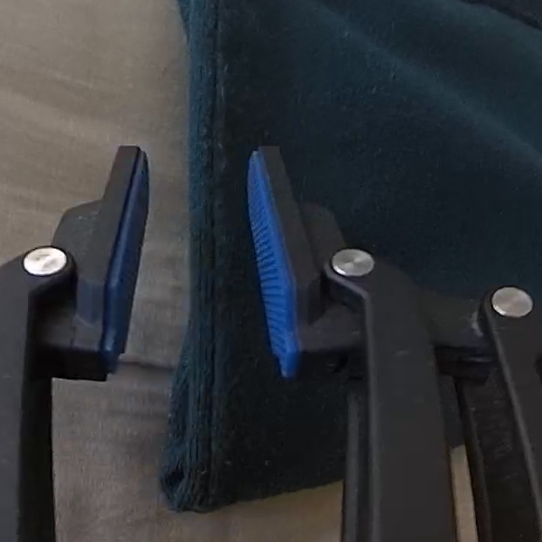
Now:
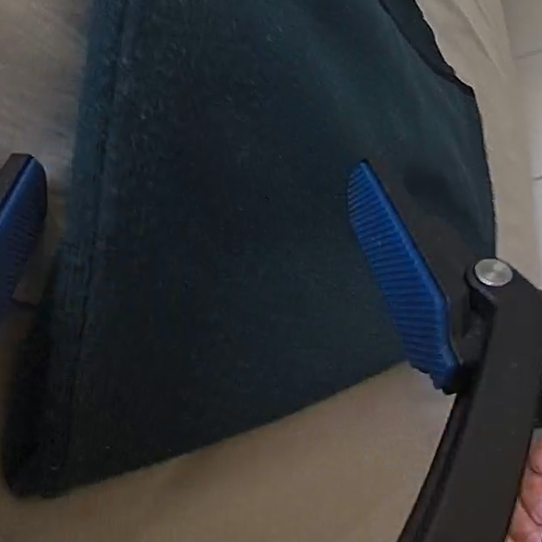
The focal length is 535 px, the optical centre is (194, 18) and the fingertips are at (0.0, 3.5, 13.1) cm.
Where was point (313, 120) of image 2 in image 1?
[445, 159]
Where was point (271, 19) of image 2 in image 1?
[375, 75]
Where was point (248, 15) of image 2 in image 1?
[345, 79]
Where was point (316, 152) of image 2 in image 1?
[455, 188]
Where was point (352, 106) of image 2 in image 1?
[496, 133]
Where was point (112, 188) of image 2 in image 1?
[223, 238]
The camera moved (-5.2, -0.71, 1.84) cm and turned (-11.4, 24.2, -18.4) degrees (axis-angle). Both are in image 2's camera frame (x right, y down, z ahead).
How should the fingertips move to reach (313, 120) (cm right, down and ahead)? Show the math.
In image 1: (445, 159)
Lens distortion: too large to triangulate
Depth ≈ 21.1 cm
Right of the camera = (x - centre x) * depth / focal length = (313 - 194) * 21.1 / 535 = 4.7 cm
Down from the camera = (y - centre y) * depth / focal length = (120 - 18) * 21.1 / 535 = 4.0 cm
Offset = (right, down, depth) - fingertips = (4.7, 4.0, 21.1) - (0.0, 3.5, 13.1) = (4.7, 0.5, 8.0) cm
Would the fingertips close on that exact spot? no
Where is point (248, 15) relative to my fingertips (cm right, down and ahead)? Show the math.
In image 1: (345, 79)
Lens distortion: small
Without the rotation = (345, 79) rotated by (11.4, -24.2, 18.4) degrees = (108, -21)
Disparity in x = 108 - 248 = -140 px
Pixels from centre = 108 - 194 = -86 px
Depth = (focal length * move right - pixels from centre * move ahead) / disparity = (535 * (-5.2) - (-86) * 1.84) / (-140) = (-2782 - (-158.24)) / (-140) = -2623.76 / (-140) = 18.7 cm
Right of the camera = (x - centre x) * depth / focal length = (248 - 194) * 18.7 / 535 = 1.9 cm
Down from the camera = (y - centre y) * depth / focal length = (15 - 18) * 18.7 / 535 = -0.1 cm
Offset = (right, down, depth) - fingertips = (1.9, -0.1, 18.7) - (0.0, 3.5, 13.1) = (1.9, -3.6, 5.6) cm
Would the fingertips close on that exact spot? no
